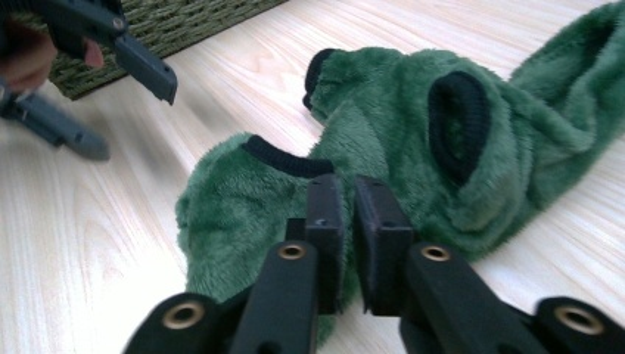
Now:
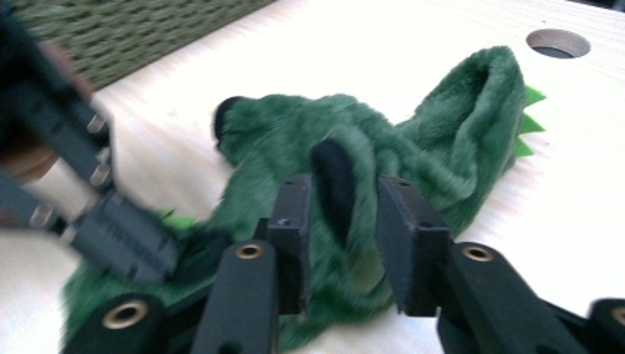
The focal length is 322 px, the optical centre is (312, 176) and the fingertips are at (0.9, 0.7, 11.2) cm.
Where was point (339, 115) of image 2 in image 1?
[442, 67]
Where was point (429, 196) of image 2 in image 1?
[542, 146]
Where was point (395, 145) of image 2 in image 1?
[508, 93]
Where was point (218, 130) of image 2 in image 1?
[312, 80]
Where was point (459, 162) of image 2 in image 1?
[575, 116]
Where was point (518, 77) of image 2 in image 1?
out of view
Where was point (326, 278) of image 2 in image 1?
[427, 216]
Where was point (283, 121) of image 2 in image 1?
[379, 73]
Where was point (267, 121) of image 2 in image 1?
[363, 72]
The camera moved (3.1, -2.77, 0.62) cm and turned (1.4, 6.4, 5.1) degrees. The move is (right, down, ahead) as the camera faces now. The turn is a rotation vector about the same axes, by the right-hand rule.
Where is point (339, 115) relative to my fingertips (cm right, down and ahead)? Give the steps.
Same point in image 1: (442, 67)
Lens distortion: small
With the camera's turn undone = (442, 67) rotated by (-1.4, -6.4, -5.1) degrees = (392, 70)
Shift in x = 392 - 339 = 53 px
Pixels from centre = 392 - 312 = 80 px
Depth = (focal length * move right - pixels from centre * move ahead) / shift = (322 * 3.1 - 80 * 0.62) / 53 = (998.2 - 49.6) / 53 = 948.6 / 53 = 17.9 cm
Right of the camera = (x - centre x) * depth / focal length = (339 - 312) * 17.9 / 322 = 1.5 cm
Down from the camera = (y - centre y) * depth / focal length = (115 - 176) * 17.9 / 322 = -3.4 cm
Offset = (right, down, depth) - fingertips = (1.5, -3.4, 17.9) - (0.9, 0.7, 11.2) = (0.6, -4.1, 6.7) cm
If I closed now, would that point be between the fingertips? no
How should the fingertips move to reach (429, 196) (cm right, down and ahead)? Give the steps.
Same point in image 1: (542, 146)
Lens distortion: small
With the camera's turn undone = (542, 146) rotated by (-1.4, -6.4, -5.1) degrees = (488, 138)
Shift in x = 488 - 429 = 59 px
Pixels from centre = 488 - 312 = 176 px
Depth = (focal length * move right - pixels from centre * move ahead) / shift = (322 * 3.1 - 176 * 0.62) / 59 = (998.2 - 109.12) / 59 = 889.08 / 59 = 15.1 cm
Right of the camera = (x - centre x) * depth / focal length = (429 - 312) * 15.1 / 322 = 5.5 cm
Down from the camera = (y - centre y) * depth / focal length = (196 - 176) * 15.1 / 322 = 0.9 cm
Offset = (right, down, depth) - fingertips = (5.5, 0.9, 15.1) - (0.9, 0.7, 11.2) = (4.6, 0.2, 3.9) cm
If I closed now, would that point be between the fingertips? no
